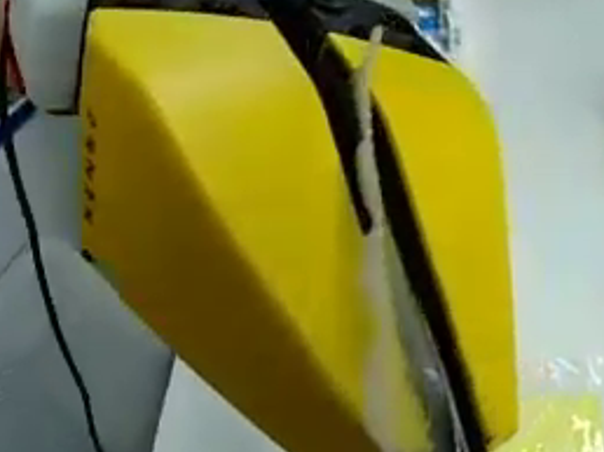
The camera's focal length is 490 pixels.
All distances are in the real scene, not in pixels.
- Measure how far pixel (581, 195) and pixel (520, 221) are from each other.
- Just about 89 millimetres.
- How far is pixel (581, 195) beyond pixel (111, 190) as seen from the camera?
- Just about 424 millimetres.
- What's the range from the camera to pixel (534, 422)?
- About 254 millimetres from the camera.
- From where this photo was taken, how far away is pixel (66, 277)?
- 381 millimetres, roughly.
